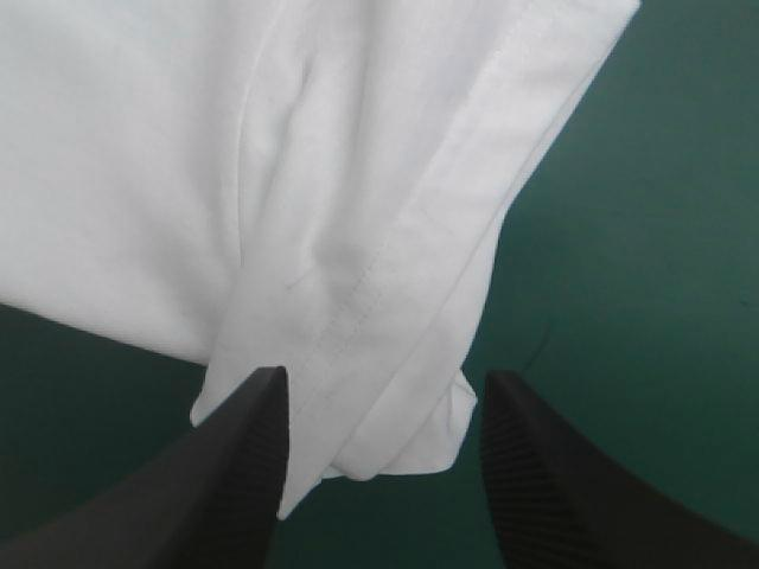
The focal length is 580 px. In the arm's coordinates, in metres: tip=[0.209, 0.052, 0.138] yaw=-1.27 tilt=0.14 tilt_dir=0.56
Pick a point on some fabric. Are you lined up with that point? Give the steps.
Fabric: pixel (246, 186)
Spot straight below the gripper: (389, 325)
Offset right in the picture ≈ -0.043 m
Offset up in the picture ≈ 0.040 m
Picture right, in the arm's axes = (cos(yaw), sin(yaw)) = (cos(-1.27), sin(-1.27)) = (0.296, -0.955)
Picture up, in the arm's axes = (-sin(yaw), cos(yaw)) = (0.955, 0.296)
Move = offset right × picture right + offset up × picture up = -0.043 × (0.296, -0.955) + 0.040 × (0.955, 0.296) = (0.025, 0.053) m
Goal = tip + move = (0.209, 0.052) + (0.025, 0.053) = (0.234, 0.105) m
Length of the move = √(0.025² + 0.053²) = 0.059 m
Lined up (within 0.02 m)? 0.059 ≥ 0.02, so no
